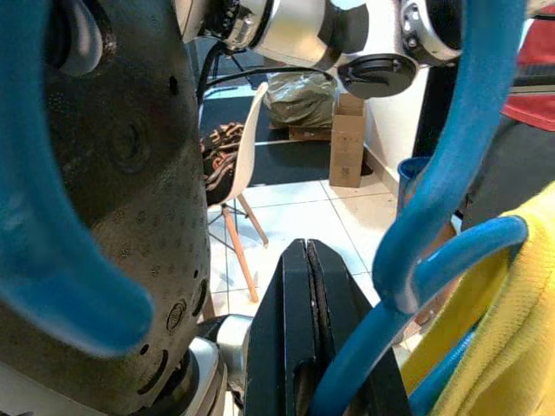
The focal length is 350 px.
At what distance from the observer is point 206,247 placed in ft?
0.86

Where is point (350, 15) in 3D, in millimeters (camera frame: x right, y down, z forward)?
(63, -158, 295)

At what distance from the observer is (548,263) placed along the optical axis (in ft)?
0.26

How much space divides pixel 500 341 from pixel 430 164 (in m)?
0.05

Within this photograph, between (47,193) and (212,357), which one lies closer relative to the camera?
(47,193)

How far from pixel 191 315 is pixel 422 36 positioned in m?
0.29

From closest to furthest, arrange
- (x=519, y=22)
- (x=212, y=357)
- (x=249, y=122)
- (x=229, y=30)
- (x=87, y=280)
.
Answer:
(x=519, y=22) → (x=87, y=280) → (x=229, y=30) → (x=212, y=357) → (x=249, y=122)

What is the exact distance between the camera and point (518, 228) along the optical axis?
7.9cm

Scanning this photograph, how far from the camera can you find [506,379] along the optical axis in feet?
0.29

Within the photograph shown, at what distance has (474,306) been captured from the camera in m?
0.10

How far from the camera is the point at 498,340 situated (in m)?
0.08

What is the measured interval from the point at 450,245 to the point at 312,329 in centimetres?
3.4

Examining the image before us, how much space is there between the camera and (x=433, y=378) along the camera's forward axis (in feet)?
0.32

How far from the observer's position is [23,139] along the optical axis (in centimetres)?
7.6

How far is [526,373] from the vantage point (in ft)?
0.27

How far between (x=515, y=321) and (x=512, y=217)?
0.077 feet

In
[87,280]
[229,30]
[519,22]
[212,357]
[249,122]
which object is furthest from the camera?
[249,122]

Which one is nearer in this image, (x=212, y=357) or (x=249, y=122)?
(x=212, y=357)

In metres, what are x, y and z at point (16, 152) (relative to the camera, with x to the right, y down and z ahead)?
(-0.055, -0.010, 0.074)

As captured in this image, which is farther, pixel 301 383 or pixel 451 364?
pixel 451 364

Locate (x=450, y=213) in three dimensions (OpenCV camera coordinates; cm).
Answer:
(3.0, 0.2, 6.1)

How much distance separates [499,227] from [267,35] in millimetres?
249

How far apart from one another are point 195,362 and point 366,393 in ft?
1.07
